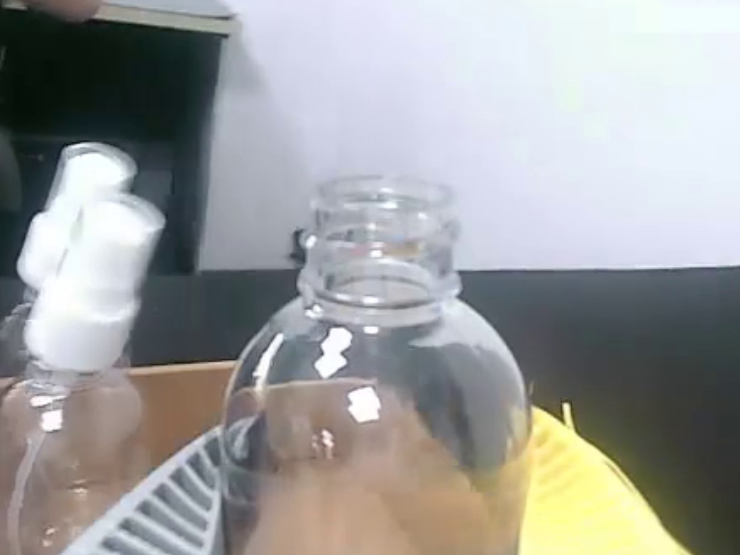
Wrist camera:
Give me the range from the camera to pixel <493, 291>. [m] Reply in plain English. -> Pixel <493, 291> appears at a camera distance of 0.581 m.
Find the depth of pixel <361, 503>. [m] Reply in plain English. -> Pixel <361, 503> is at a depth of 0.094 m.
What distance is there between pixel <493, 291> and pixel <121, 224> in m? Reply in plain English. -> The vector from pixel <493, 291> to pixel <121, 224> has a length of 0.440 m.
the depth at pixel <627, 164> in m? Reply in plain English. -> Measured from the camera, pixel <627, 164> is 0.980 m away.
What is the distance between pixel <393, 494> and pixel <361, 503>, measured point to point in m? Reply in plain English. -> As the crow flies, pixel <393, 494> to pixel <361, 503> is 0.004 m.
